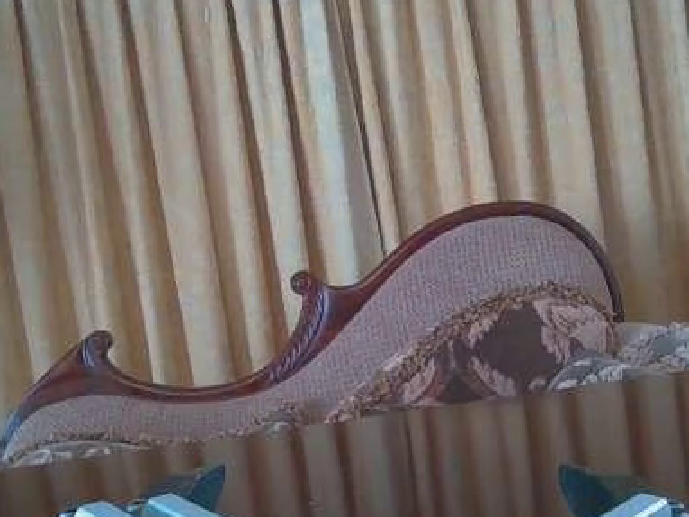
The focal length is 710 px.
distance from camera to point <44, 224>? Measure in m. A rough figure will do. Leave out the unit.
2.4
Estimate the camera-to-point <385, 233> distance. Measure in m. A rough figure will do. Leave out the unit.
2.3
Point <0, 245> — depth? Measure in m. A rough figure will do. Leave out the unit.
2.4
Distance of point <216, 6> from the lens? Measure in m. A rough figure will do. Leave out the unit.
2.4
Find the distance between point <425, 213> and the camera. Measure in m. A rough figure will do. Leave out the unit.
2.4
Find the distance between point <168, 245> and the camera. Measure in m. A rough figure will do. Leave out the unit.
2.4
